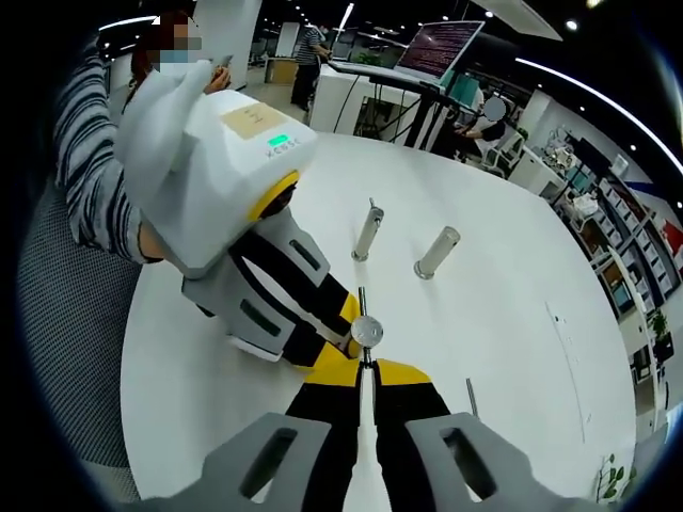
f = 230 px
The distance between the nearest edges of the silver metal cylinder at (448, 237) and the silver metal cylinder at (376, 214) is 2 inches.
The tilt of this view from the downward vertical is 40 degrees.
